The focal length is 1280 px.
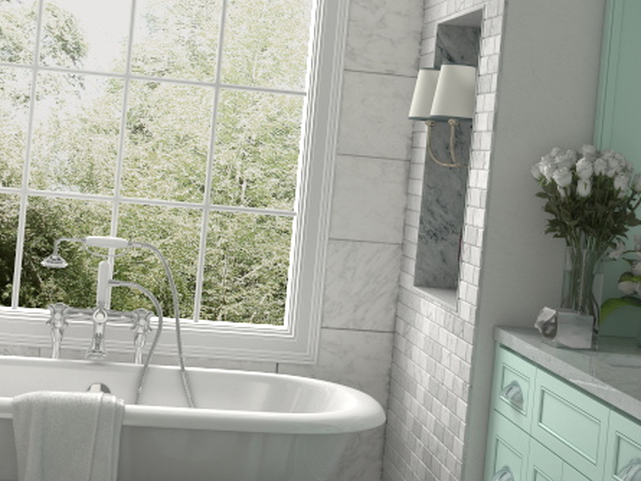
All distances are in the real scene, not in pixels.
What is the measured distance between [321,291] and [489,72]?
1476 millimetres

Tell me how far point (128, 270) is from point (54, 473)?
6.25 m

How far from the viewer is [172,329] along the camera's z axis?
17.8ft

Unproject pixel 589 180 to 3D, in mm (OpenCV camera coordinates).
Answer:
(861, -192, 4078)

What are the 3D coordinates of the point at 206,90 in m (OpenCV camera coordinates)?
(-0.94, -1.24, 10.44)

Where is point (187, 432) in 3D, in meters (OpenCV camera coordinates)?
(-0.45, 0.66, 4.42)

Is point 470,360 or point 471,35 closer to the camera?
point 470,360

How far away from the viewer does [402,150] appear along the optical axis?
553cm

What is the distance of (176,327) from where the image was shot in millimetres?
5217

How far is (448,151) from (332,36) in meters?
0.72

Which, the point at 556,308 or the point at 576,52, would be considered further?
the point at 576,52

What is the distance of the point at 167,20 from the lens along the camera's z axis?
407 inches

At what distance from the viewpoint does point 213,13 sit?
10400 mm

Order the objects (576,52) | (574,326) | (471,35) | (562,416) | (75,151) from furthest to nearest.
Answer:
1. (75,151)
2. (471,35)
3. (576,52)
4. (574,326)
5. (562,416)

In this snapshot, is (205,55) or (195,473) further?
(205,55)

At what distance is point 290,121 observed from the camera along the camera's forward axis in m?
10.6

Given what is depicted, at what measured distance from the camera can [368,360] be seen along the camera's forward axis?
559 centimetres

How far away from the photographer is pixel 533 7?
4.33 metres

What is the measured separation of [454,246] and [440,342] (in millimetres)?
615

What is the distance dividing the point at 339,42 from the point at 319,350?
1332mm

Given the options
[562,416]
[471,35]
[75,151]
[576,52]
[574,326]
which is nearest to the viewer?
[562,416]

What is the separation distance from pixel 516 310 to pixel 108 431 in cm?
144

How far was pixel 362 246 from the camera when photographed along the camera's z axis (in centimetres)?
554
